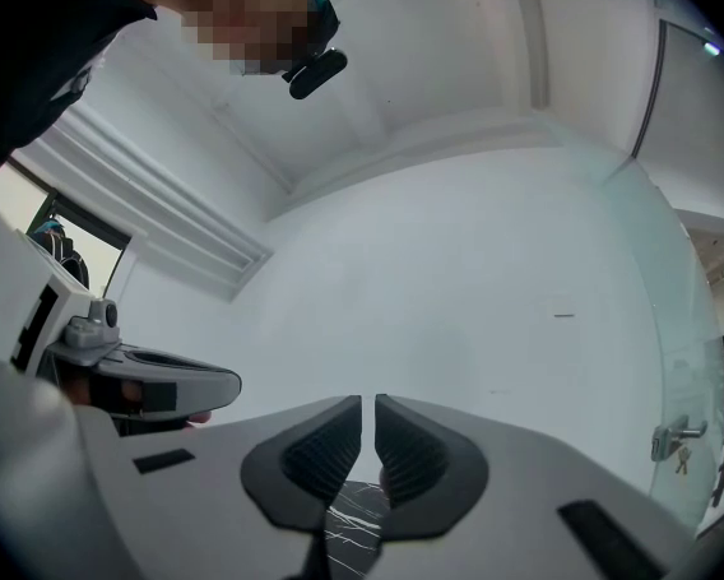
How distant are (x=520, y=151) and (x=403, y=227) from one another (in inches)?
35.56

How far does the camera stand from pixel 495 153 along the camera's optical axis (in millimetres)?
892

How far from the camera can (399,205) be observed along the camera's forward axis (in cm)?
106.0

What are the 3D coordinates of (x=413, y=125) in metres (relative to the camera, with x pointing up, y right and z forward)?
(1.636, 0.498, 1.567)

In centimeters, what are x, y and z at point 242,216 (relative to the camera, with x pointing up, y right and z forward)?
(71.8, -114.1, 164.3)

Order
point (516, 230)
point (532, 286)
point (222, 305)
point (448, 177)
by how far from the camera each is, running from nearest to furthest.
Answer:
1. point (532, 286)
2. point (516, 230)
3. point (448, 177)
4. point (222, 305)

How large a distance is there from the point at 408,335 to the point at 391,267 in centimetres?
34.5

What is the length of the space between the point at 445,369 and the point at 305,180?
232.8 cm

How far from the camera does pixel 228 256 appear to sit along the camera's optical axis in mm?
1589

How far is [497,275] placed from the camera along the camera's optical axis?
0.676 m

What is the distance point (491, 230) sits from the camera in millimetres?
754

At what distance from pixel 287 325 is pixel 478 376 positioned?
3.357 feet

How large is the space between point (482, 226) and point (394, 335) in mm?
640

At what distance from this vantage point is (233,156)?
4.975 feet

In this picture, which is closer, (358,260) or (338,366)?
(338,366)

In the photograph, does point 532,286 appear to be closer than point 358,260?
Yes

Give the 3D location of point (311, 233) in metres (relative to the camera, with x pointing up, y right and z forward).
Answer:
(0.407, -0.363, 1.357)

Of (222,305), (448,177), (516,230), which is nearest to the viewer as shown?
(516,230)

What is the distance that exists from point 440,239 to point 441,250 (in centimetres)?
6.5

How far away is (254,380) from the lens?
1.084 m

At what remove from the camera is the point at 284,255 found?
1422 millimetres

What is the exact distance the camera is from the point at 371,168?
155.9cm
